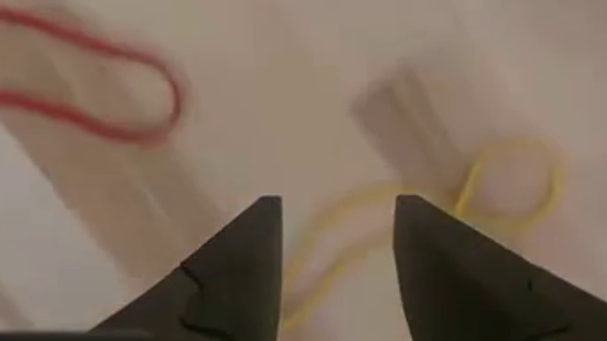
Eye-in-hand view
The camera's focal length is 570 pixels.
The z-distance from the camera to pixel (113, 243) is 7.4 inches.
The scene depth at pixel (113, 211) is 7.3 inches.
The distance of pixel (113, 243) from pixel (526, 148) is about 5.4 inches.
Pixel (127, 20) appears at a camera distance of 6.7 inches.
